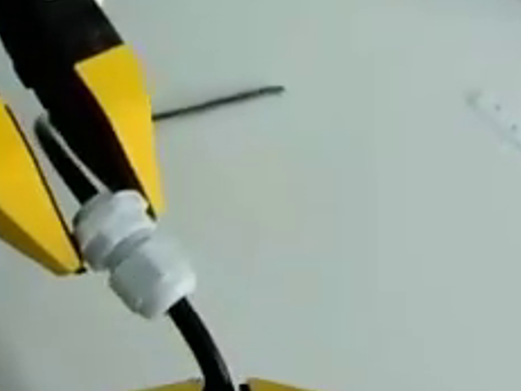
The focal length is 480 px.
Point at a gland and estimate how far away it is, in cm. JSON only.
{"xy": [131, 236], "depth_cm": 11.4}
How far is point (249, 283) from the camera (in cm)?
29.0
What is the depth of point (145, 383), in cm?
23.4
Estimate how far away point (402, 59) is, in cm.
52.6
